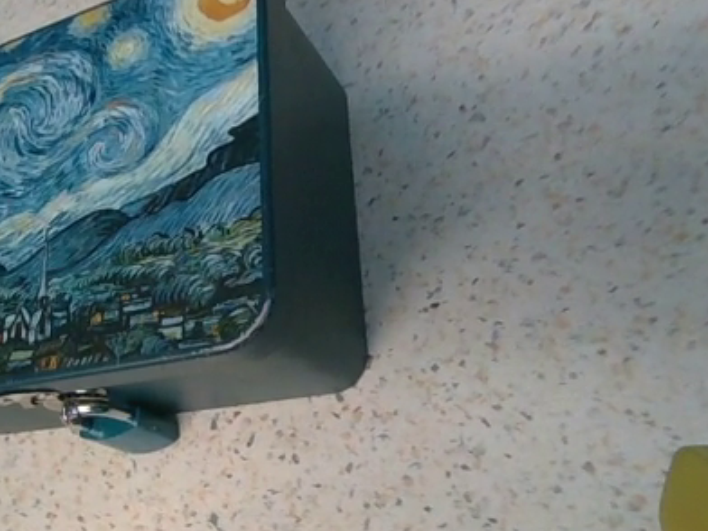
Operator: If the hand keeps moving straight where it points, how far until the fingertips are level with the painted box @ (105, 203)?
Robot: Approx. 11.8 cm
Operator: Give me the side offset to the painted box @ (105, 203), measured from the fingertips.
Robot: Left 5.8 cm
